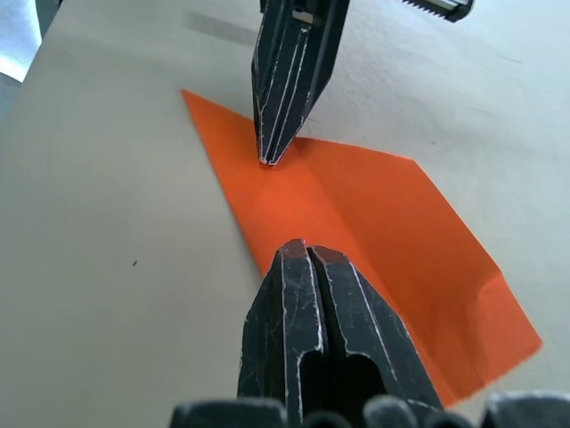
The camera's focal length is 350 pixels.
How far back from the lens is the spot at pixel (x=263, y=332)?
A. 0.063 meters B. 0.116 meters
A
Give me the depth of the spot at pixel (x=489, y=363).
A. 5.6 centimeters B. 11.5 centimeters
B
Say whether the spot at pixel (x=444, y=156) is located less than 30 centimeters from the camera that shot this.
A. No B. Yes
B
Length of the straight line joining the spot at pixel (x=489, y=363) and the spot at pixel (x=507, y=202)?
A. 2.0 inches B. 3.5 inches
B
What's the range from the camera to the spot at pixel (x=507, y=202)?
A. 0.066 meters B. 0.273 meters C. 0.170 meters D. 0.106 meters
C
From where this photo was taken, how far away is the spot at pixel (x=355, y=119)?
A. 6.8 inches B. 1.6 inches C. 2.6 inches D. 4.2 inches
A
